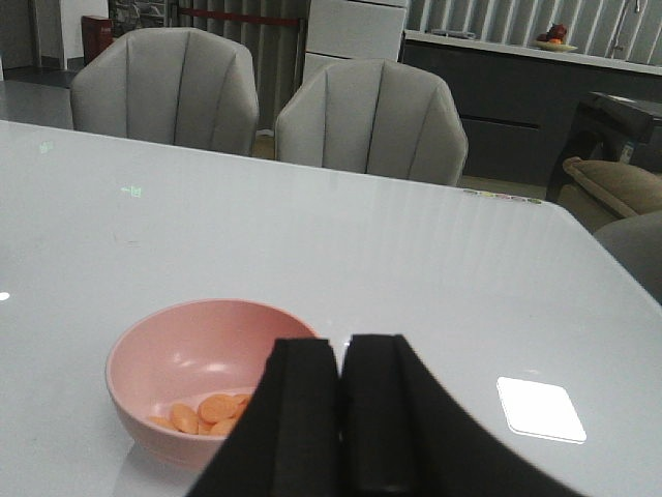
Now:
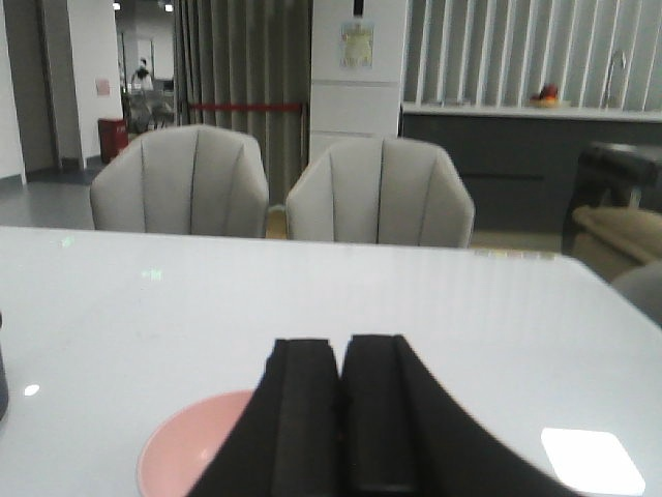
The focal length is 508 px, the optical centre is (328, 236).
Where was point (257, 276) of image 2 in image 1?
[240, 193]
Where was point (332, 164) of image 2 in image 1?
[328, 84]
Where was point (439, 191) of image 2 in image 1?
[434, 124]
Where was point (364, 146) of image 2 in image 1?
[363, 68]
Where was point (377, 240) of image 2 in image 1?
[365, 170]
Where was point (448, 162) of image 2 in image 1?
[447, 94]
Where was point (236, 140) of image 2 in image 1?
[228, 47]
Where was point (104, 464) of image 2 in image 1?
[75, 360]
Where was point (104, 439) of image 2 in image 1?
[76, 337]
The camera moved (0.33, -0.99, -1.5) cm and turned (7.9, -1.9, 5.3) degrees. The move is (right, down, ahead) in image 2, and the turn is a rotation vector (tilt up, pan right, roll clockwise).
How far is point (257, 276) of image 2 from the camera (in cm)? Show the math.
Match in image 1: (240, 193)
Lens distortion: small
Without the rotation = (240, 193) rotated by (-7.9, 1.9, -5.3) degrees = (257, 271)
Parallax in y = 271 − 276 = -5 px, too small to triangulate
Depth by eye ≈ 77.6 cm
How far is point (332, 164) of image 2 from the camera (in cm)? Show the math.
Match in image 1: (328, 84)
Lens distortion: small
Without the rotation = (328, 84) rotated by (-7.9, 1.9, -5.3) degrees = (334, 157)
Parallax in y = 157 − 164 = -7 px, too small to triangulate
Depth by eye ≈ 137.9 cm
